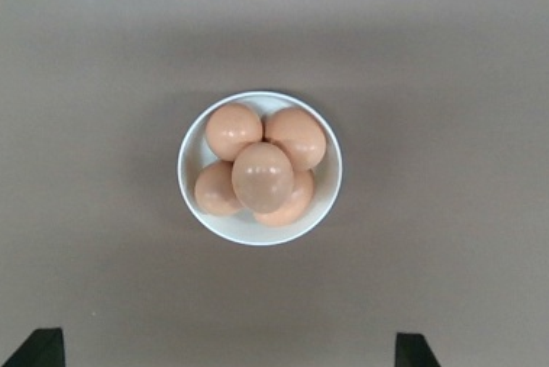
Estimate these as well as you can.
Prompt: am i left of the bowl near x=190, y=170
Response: no

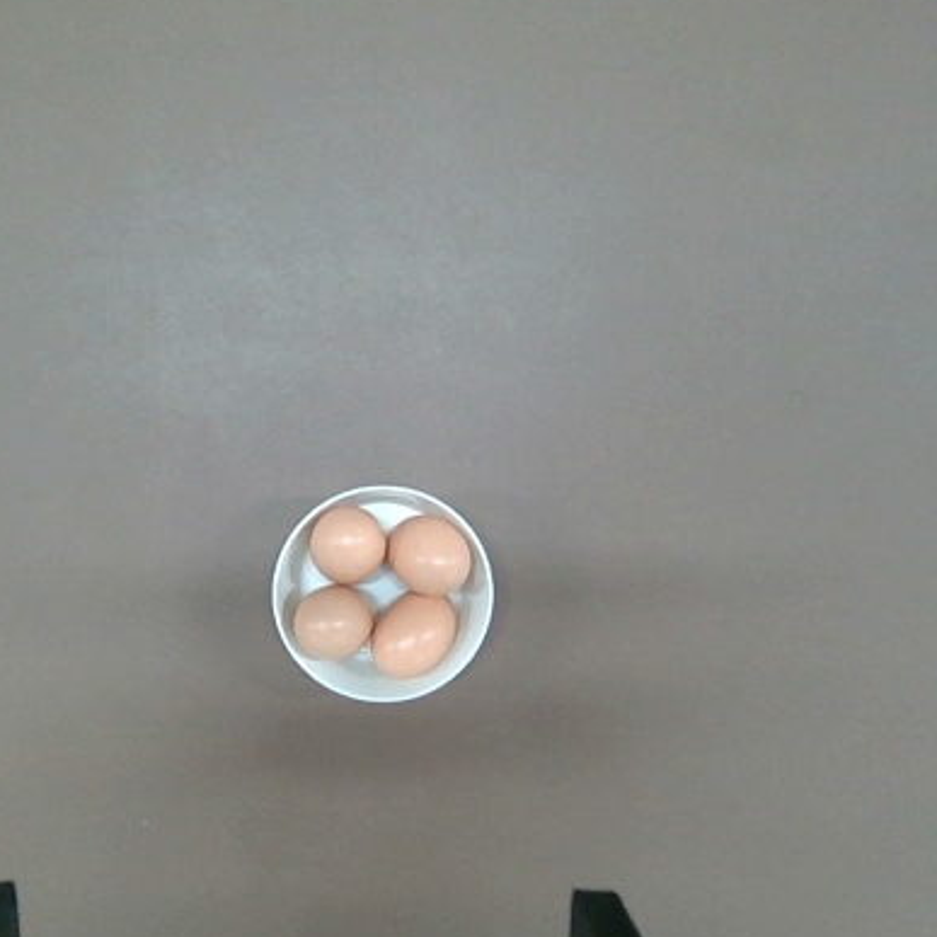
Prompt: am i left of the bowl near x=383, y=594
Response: yes

